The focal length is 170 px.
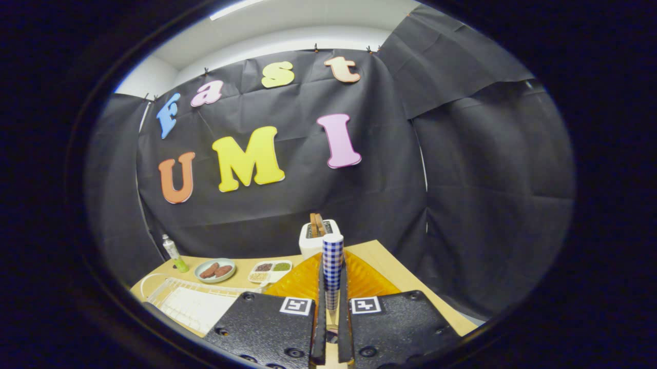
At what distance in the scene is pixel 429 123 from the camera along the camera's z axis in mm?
655

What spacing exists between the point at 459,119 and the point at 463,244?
630mm

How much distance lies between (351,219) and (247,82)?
1.054m

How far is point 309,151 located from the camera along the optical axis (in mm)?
738

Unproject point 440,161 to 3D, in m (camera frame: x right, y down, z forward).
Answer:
(0.513, -0.146, 0.659)

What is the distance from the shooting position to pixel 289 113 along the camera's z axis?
0.722 metres

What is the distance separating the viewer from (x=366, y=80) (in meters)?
0.754

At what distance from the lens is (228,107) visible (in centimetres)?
64.7

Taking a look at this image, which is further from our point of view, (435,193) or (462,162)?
(435,193)

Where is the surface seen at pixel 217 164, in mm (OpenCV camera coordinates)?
(-571, -133, 660)

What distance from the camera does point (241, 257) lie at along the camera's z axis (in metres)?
0.682

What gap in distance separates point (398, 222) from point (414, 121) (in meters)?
0.637

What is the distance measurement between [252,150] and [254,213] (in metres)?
0.340

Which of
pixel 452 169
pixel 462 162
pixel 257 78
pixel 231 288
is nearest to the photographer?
pixel 231 288

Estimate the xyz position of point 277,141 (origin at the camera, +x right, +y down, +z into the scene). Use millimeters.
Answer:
(-262, -254, 717)

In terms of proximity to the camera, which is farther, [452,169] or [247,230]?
[247,230]

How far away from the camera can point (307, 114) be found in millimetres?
735

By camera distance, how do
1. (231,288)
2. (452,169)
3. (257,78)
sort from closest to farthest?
1. (231,288)
2. (452,169)
3. (257,78)

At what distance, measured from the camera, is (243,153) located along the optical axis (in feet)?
2.256

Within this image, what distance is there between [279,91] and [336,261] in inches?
36.75

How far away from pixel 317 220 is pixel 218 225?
559mm

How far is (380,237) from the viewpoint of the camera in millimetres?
788
